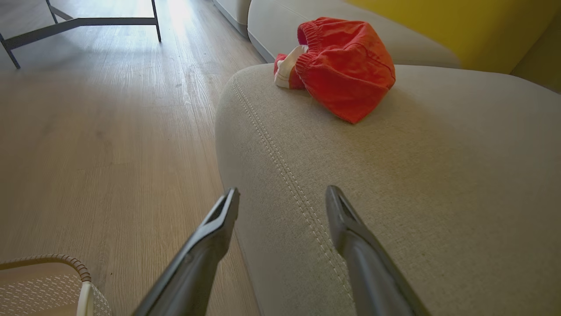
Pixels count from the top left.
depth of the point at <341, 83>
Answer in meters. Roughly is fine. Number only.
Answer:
0.22
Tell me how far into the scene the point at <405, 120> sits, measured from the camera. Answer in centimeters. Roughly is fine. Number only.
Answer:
26
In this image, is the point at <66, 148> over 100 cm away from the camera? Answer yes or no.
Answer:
No.
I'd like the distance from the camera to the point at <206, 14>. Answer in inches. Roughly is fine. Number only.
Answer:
77
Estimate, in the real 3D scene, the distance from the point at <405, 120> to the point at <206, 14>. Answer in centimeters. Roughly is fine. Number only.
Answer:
226
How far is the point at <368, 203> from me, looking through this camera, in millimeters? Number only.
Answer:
173
